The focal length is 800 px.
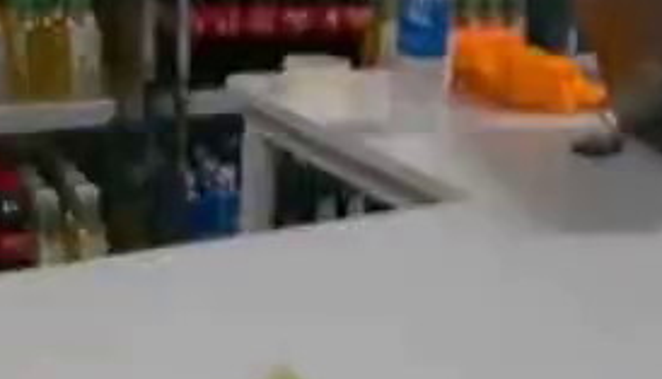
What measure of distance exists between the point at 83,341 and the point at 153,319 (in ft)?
0.161

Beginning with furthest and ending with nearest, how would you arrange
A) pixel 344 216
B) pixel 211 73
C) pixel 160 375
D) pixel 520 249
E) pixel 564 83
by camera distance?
1. pixel 344 216
2. pixel 211 73
3. pixel 564 83
4. pixel 520 249
5. pixel 160 375

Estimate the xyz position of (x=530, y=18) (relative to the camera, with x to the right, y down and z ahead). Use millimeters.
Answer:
(443, -382, 1840)

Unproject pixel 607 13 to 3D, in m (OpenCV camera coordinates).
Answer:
(0.335, -0.213, 1.003)

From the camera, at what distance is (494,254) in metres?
0.653

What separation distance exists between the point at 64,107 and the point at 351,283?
816 mm

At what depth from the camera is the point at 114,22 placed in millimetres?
1255

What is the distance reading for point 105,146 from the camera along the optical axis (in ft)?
4.459

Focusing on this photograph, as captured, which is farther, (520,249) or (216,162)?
(216,162)

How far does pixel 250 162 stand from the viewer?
1.275m

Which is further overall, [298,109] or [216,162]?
[216,162]

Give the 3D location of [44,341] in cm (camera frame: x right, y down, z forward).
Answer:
(-16.9, 8.9, 45.6)

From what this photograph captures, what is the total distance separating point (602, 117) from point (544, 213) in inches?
19.47

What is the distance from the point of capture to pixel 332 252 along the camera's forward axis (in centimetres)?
62.5

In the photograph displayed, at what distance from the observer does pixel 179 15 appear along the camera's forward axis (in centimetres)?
121.3

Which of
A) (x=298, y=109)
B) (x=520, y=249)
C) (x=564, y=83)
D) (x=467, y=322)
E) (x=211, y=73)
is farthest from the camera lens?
(x=211, y=73)

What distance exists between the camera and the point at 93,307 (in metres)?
0.500

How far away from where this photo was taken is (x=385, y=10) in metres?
1.597

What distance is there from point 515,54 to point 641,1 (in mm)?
300

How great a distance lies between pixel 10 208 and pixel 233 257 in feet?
2.516

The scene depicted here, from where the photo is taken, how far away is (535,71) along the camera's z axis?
1181mm

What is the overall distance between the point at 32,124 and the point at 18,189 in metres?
0.108

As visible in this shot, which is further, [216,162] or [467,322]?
[216,162]
